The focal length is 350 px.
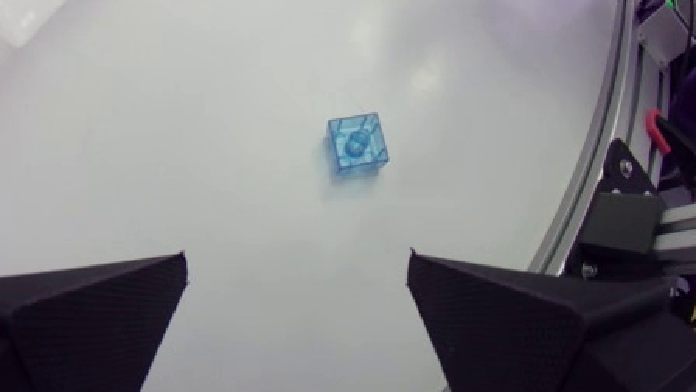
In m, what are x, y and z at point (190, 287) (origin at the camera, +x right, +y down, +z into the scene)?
(-0.099, 0.060, 0.204)

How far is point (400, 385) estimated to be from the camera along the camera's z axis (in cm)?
21.1

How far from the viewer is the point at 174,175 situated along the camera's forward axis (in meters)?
0.21

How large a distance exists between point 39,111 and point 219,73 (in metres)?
0.17

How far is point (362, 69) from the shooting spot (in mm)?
242

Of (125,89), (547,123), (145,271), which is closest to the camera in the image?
(145,271)

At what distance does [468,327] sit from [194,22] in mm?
271

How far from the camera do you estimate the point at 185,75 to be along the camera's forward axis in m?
0.23

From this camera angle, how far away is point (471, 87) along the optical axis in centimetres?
25.1

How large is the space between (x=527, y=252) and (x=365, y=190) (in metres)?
0.13

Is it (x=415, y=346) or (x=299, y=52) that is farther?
(x=299, y=52)

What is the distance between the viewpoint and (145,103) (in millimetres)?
218

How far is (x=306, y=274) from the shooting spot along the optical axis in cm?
21.6

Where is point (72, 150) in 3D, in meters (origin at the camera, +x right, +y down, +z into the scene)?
(-0.206, -0.032, 0.205)

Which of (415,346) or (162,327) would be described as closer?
(162,327)

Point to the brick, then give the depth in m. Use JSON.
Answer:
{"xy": [358, 143], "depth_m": 0.210}

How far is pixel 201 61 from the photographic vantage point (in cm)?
22.8

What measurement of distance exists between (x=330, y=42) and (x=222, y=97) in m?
0.09
